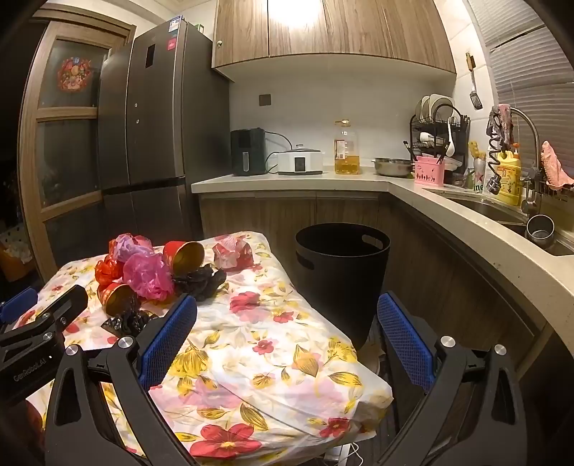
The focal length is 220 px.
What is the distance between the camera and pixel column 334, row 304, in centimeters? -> About 44.4 cm.
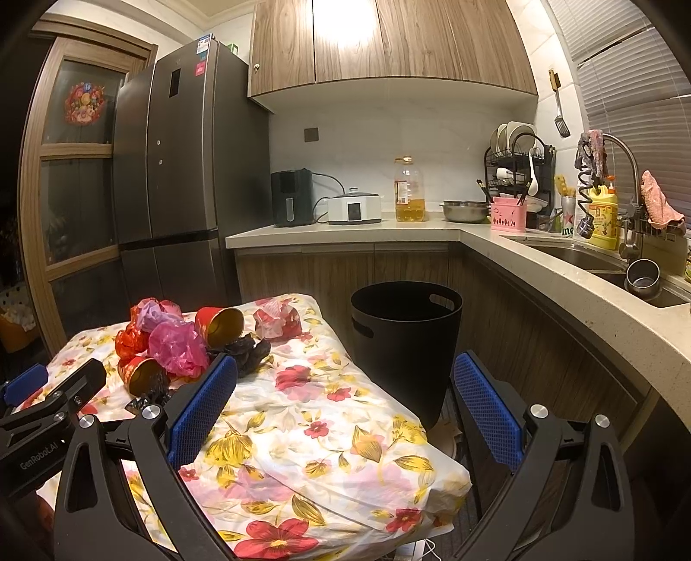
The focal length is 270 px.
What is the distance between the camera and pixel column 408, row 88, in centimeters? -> About 109.3 cm.
